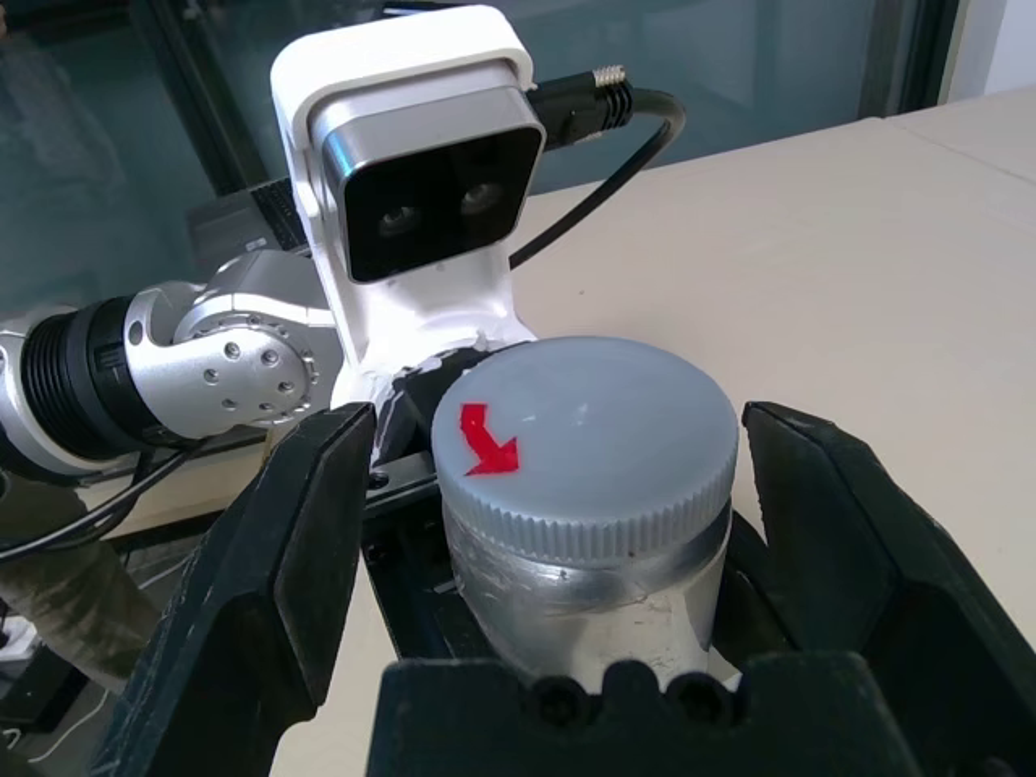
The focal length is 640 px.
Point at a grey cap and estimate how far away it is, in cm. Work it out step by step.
Location: (585, 449)
Endpoints: (433, 451), (735, 451)
Apparent size = 735 - 433 = 302 px
Physical size ≈ 4.8 cm
Depth = focal length × physical size / apparent size = 640 × 4.8 / 302 = 10.2 cm
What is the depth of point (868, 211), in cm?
53.0
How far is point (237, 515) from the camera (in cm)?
8.9
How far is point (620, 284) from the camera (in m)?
0.506
